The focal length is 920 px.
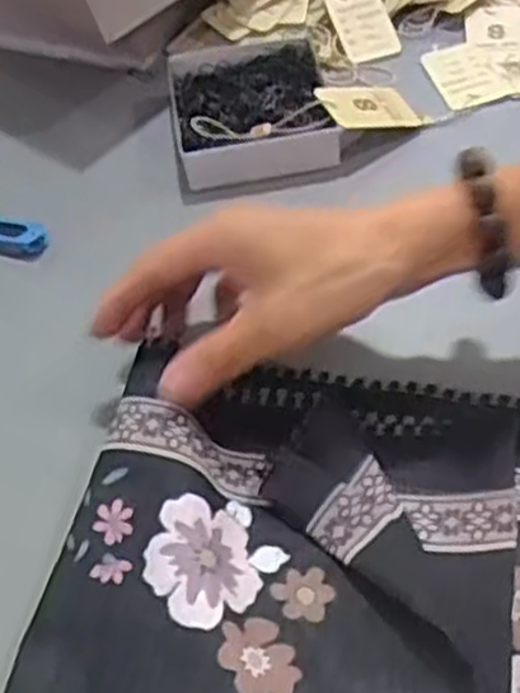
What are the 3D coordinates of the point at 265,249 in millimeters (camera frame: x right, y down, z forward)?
(3, -43, 410)

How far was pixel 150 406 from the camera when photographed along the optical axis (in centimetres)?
43.1

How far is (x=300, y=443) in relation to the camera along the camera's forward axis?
43.0 cm

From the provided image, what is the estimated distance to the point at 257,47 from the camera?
2.059 feet

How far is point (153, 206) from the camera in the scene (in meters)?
0.565

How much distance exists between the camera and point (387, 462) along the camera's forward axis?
0.433 m

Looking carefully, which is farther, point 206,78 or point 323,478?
point 206,78

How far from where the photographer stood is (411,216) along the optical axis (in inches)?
15.32

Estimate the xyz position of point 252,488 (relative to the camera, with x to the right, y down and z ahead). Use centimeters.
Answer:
(-0.3, 6.7, 43.2)

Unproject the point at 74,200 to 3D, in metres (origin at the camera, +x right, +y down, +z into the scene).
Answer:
(-0.114, -0.090, 0.577)

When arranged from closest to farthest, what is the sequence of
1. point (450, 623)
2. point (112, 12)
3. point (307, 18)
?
point (450, 623), point (112, 12), point (307, 18)

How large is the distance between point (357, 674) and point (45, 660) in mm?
128

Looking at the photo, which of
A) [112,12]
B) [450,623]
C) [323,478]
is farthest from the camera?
[112,12]

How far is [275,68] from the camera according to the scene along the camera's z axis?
0.614 metres

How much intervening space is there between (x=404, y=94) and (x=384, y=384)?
9.21 inches

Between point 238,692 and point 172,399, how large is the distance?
13.5 centimetres

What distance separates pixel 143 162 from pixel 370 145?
0.145 m

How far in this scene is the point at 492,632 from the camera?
367 mm

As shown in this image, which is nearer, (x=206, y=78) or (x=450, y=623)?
(x=450, y=623)

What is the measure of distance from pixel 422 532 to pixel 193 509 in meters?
0.102

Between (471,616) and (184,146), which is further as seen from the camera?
(184,146)

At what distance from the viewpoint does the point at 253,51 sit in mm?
627

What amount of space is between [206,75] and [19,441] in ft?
0.934
